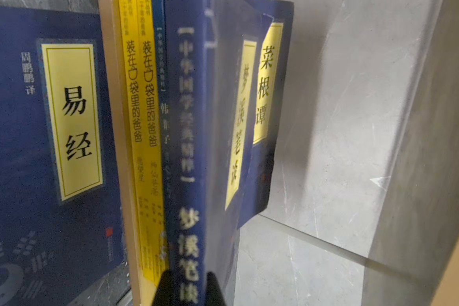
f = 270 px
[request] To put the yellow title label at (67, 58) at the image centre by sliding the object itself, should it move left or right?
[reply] Right
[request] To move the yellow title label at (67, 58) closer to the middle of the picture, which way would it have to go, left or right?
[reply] Right
